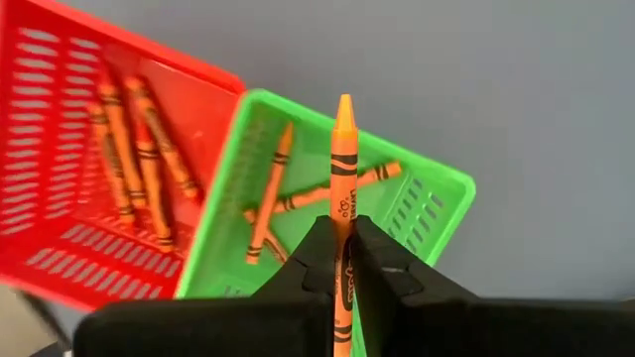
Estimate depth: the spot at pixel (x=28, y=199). about 18.5 cm
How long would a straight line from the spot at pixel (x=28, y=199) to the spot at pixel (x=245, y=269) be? about 13.5 cm
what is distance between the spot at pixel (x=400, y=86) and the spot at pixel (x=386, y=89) about 0.8 cm
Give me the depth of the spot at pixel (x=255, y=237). about 21.0 cm
